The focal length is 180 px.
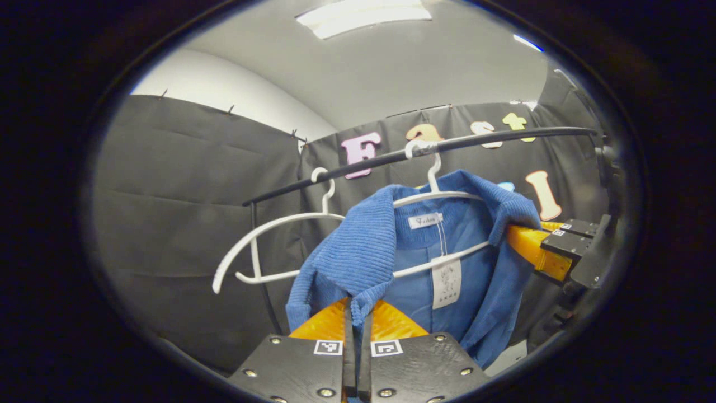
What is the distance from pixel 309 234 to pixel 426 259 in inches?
37.88

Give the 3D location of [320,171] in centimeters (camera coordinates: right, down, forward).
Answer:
(-6.9, -6.8, 32.2)

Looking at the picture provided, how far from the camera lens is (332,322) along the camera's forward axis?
88mm

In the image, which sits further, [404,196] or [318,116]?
[318,116]

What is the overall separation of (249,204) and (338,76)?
2122mm

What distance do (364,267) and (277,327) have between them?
0.533m

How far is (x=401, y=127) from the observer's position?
1.074 m

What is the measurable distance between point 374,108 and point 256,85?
170.9 cm

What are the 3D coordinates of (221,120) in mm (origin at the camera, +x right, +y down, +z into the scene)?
(-895, -628, 798)

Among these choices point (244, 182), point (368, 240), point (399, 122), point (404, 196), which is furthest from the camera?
point (399, 122)

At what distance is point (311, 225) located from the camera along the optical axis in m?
1.101

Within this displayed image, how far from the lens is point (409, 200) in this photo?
225 millimetres

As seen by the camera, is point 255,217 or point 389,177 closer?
point 255,217

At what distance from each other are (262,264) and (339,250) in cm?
96.5

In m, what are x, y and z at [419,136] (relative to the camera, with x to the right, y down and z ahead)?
(0.392, -0.478, 1.006)

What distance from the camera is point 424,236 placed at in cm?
23.3

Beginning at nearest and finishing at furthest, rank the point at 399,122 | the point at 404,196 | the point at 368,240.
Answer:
the point at 368,240
the point at 404,196
the point at 399,122

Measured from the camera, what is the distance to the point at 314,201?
3.772 ft

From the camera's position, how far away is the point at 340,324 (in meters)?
0.087

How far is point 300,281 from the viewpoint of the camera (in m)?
0.149

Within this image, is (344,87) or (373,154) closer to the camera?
(373,154)

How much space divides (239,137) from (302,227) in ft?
2.679

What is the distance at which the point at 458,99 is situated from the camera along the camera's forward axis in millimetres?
1865
